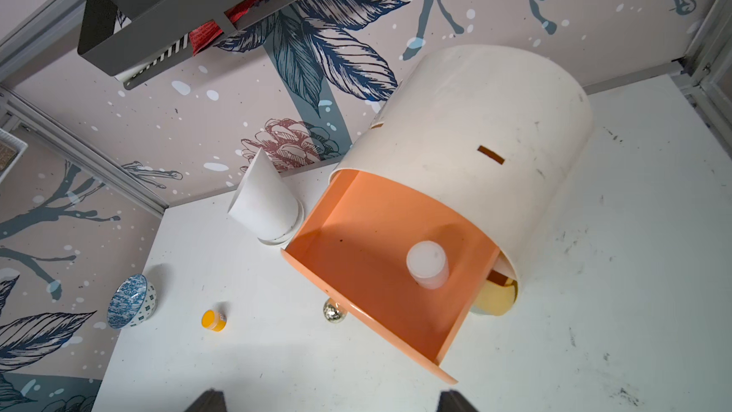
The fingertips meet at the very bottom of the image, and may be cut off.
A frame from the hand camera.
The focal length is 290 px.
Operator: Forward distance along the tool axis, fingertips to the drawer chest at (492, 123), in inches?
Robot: 7.6 in.
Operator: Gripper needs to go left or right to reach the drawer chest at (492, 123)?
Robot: Right.
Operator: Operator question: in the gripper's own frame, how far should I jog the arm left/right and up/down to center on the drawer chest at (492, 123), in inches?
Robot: Right by 5.3 in, up by 2.5 in.
